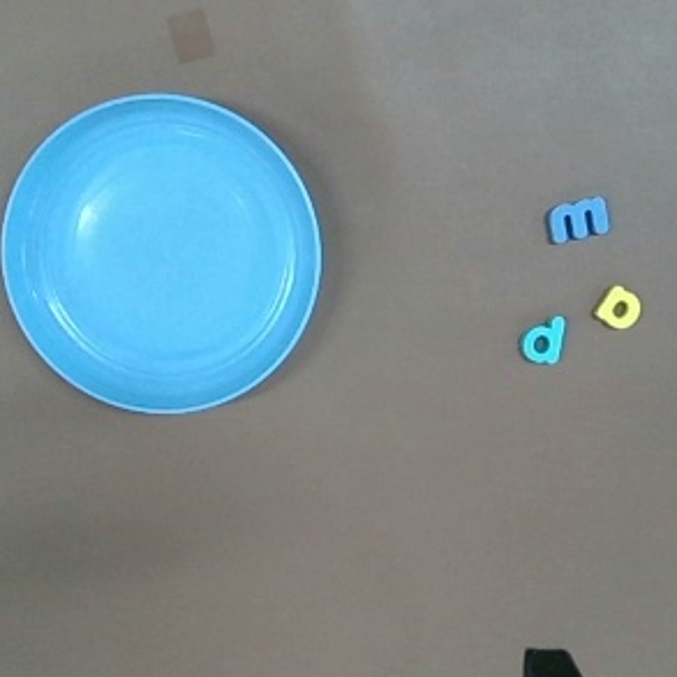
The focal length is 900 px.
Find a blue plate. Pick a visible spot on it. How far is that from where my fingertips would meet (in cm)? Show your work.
Where the fingertips would meet: pixel (263, 669), depth ≈ 16.4 cm
Blue plate: pixel (160, 222), depth ≈ 56.6 cm
Ahead = object depth - fingertip depth = 56.6 - 16.4 = 40.2 cm
Right of the fingertips ≈ -9.0 cm
Down from the fingertips ≈ -13.1 cm
Distance = √(ahead² + right² + down²) = √(40.2² + (-9.0)² + (-13.1)²) = 43.2 cm
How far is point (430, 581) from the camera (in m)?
0.613
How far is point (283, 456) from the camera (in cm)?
59.8
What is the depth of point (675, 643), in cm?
62.4
